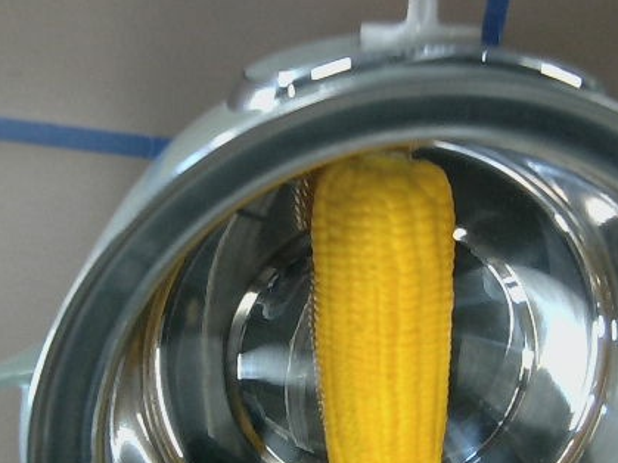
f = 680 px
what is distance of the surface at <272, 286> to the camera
Around 27.7 cm
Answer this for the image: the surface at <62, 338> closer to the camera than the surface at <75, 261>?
Yep
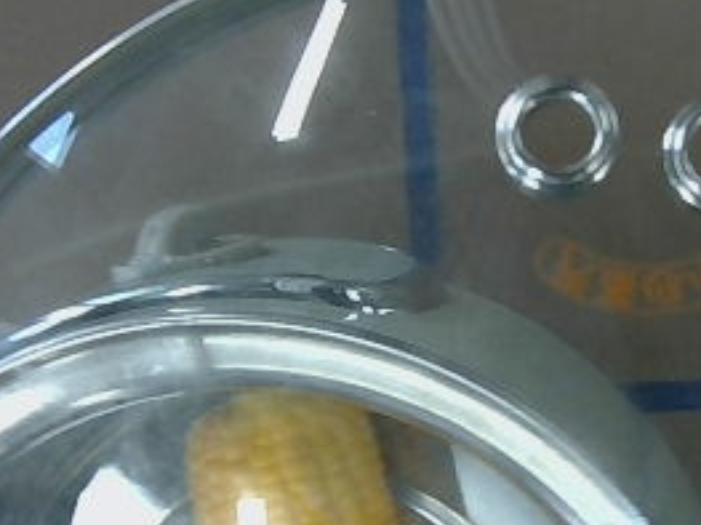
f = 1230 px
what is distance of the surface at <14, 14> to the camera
Around 42.4 cm
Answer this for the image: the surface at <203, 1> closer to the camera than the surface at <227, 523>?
Yep
